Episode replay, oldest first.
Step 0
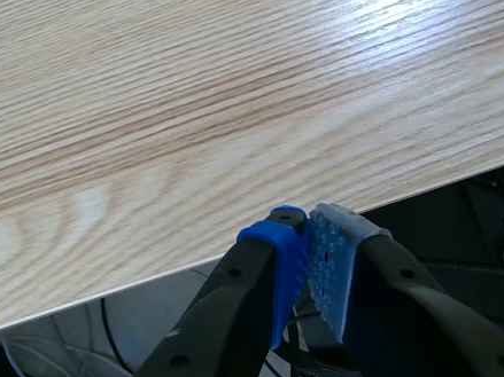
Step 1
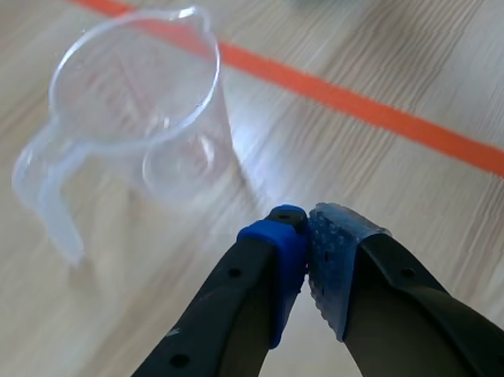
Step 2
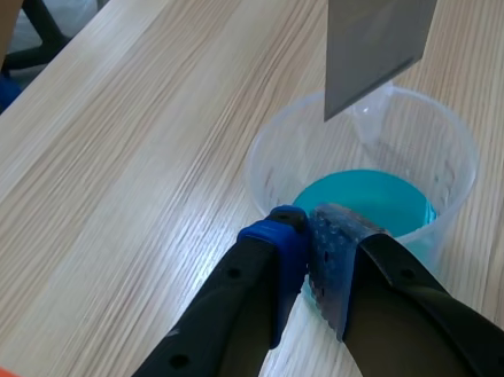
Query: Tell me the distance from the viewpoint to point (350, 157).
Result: 246 millimetres from the camera.
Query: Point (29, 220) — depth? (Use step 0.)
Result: About 149 millimetres.
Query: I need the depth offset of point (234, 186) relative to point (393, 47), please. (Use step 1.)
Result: That's about -46 millimetres.
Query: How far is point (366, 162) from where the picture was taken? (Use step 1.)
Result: Roughly 293 millimetres.
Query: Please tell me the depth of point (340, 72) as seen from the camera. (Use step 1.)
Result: Somewhere near 337 millimetres.
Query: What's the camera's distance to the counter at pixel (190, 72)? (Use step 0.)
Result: Somewhere near 149 millimetres.
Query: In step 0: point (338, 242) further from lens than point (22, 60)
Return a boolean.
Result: false
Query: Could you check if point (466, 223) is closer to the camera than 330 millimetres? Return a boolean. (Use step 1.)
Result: true
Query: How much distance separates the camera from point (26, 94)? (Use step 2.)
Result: Close to 417 millimetres.
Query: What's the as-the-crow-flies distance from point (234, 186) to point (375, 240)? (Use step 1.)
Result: Roughly 201 millimetres in a straight line.
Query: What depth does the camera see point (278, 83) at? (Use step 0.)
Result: Roughly 145 millimetres.
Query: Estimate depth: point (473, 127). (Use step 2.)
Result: Approximately 295 millimetres.
